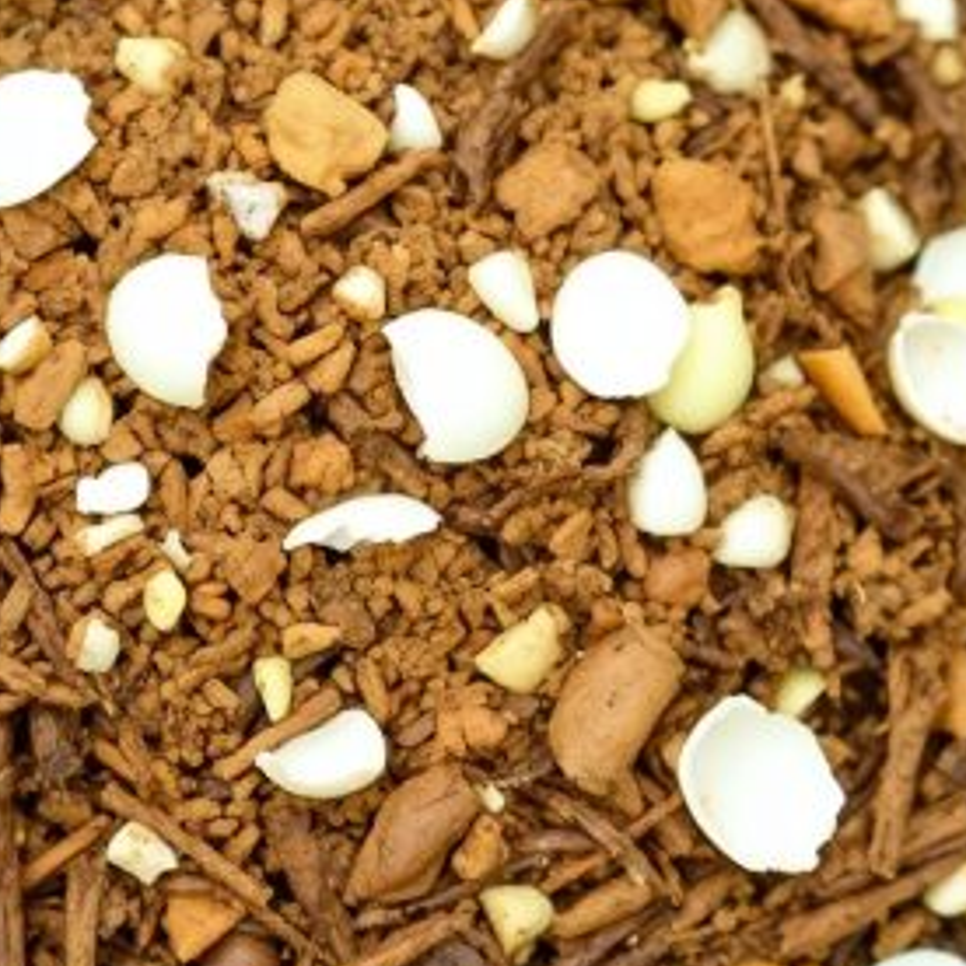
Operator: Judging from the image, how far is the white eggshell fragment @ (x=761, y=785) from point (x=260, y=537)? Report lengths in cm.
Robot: Roughly 11.2 centimetres.
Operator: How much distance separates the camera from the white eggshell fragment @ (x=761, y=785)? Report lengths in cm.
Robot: It's 75.6 centimetres away.
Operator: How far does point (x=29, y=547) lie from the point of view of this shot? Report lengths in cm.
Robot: I'd estimate 75.2 centimetres.
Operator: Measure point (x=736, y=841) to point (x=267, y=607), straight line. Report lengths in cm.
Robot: 10.4 centimetres
